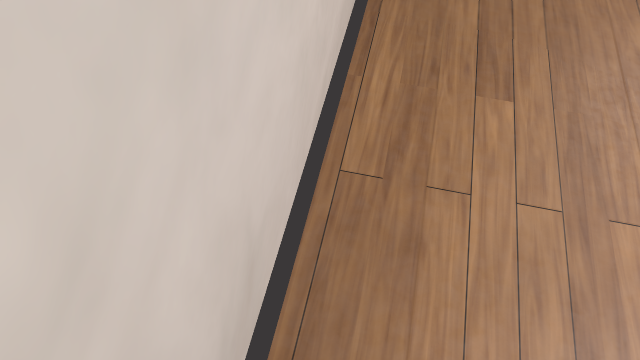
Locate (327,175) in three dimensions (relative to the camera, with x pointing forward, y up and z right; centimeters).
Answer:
(164.6, 1.3, 2.2)

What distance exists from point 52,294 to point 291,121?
0.921 metres

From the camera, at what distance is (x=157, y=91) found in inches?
20.87

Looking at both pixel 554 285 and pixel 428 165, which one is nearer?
pixel 554 285

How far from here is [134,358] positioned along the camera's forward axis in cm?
60.0

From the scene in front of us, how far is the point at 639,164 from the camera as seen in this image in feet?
5.679

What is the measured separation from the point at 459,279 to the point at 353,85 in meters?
0.787

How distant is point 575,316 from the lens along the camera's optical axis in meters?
1.386

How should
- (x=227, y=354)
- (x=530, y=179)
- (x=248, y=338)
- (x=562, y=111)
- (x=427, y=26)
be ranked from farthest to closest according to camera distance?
1. (x=427, y=26)
2. (x=562, y=111)
3. (x=530, y=179)
4. (x=248, y=338)
5. (x=227, y=354)

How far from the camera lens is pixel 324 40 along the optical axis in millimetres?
1588

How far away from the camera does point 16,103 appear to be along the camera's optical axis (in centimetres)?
33.4

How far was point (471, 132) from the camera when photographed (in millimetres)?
1789

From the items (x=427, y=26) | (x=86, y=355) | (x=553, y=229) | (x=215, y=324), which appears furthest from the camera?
(x=427, y=26)

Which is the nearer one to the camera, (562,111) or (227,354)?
(227,354)

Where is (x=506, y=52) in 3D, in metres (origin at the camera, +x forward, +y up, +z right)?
(2.070, 0.473, 0.691)

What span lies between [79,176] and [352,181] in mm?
1247

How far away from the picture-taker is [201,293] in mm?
814

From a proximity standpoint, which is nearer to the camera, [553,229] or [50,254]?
[50,254]

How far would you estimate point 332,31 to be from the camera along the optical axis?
1.726 meters

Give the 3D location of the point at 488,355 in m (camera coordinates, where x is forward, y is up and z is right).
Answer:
(1.311, -0.412, 0.396)

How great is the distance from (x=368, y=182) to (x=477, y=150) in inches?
14.83

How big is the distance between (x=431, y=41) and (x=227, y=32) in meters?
1.524

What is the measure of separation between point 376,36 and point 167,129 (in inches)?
64.75
